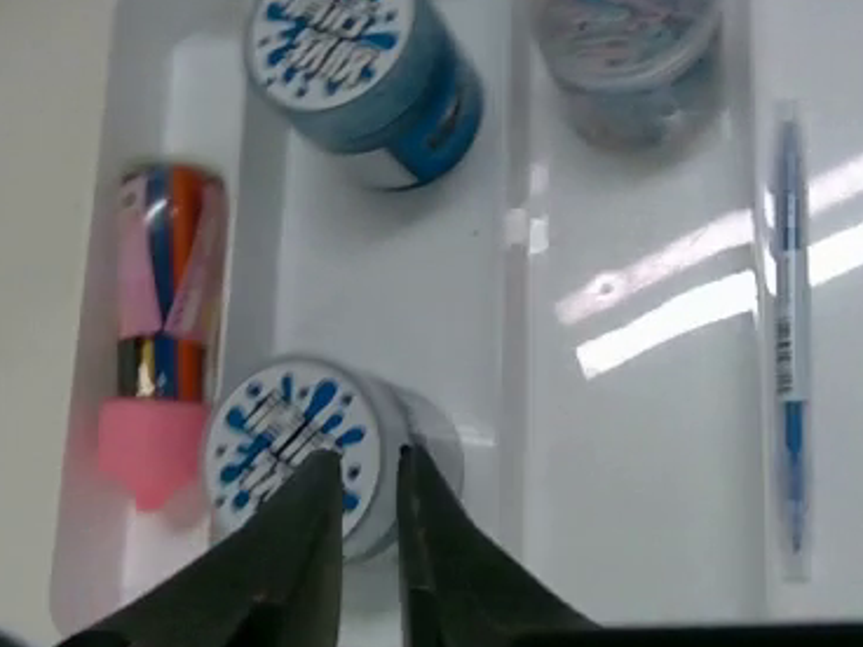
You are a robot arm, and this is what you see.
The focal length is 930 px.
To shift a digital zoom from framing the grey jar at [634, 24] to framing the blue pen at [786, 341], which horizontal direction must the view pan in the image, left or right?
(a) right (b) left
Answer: a
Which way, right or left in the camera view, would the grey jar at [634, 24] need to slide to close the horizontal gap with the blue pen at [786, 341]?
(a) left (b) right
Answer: b
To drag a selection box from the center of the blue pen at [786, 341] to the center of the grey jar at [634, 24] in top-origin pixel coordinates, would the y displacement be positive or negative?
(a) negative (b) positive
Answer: a
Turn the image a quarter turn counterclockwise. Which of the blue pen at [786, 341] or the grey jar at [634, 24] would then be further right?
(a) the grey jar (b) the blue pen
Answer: b
